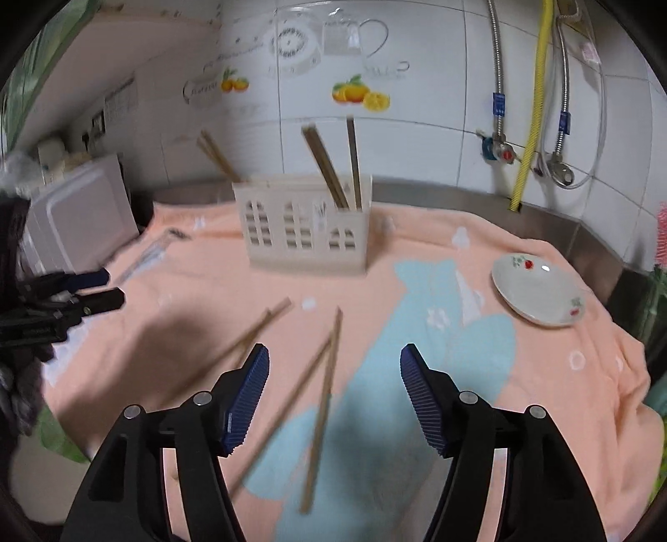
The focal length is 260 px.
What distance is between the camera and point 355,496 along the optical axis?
0.512 ft

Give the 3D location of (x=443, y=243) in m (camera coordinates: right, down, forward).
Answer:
(0.206, -0.075, 0.444)

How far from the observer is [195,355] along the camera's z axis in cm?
27.1

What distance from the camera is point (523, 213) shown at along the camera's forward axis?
37.6 cm

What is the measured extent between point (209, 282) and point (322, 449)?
0.31 m

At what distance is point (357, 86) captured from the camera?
0.34 m

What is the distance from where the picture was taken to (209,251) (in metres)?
0.46

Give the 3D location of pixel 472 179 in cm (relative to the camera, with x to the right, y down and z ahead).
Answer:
(25.7, -19.2, 39.4)

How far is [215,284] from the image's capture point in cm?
37.9

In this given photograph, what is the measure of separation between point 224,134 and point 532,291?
65.2 centimetres

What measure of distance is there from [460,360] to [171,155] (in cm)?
70.3

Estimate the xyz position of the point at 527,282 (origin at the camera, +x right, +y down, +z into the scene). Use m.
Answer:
(0.336, -0.001, 0.351)

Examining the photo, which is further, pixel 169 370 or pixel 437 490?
pixel 169 370

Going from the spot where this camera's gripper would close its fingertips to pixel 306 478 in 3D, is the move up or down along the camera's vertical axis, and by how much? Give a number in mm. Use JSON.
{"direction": "down", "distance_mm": 127}

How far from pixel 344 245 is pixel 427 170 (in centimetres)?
22.0

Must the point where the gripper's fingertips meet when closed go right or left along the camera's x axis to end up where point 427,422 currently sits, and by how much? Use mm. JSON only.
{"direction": "right", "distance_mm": 32}

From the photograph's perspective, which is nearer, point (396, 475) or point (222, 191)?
point (396, 475)

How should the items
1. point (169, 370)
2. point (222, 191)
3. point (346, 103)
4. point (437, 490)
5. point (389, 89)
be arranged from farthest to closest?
point (222, 191) → point (346, 103) → point (389, 89) → point (169, 370) → point (437, 490)

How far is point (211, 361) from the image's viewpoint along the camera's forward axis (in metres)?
0.27

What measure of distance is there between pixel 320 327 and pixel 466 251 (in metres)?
0.31

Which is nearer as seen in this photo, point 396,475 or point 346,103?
point 396,475

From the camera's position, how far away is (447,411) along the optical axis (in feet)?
0.22

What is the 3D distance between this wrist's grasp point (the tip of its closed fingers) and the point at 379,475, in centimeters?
13.8

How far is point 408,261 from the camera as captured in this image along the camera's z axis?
42.6 cm

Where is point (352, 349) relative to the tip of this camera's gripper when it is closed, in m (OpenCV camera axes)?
(0.021, 0.038, 0.155)

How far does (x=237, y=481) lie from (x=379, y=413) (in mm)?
147

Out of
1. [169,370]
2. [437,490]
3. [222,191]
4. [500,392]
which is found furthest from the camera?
[222,191]
